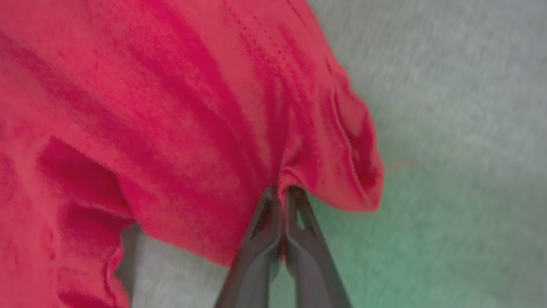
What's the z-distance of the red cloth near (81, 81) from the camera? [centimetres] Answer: 10.4
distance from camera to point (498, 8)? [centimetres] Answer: 11.1
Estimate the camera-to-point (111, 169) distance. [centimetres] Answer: 10.4
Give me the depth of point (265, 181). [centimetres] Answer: 10.4
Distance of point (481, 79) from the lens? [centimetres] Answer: 11.0
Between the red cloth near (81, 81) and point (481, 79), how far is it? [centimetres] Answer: 15.3
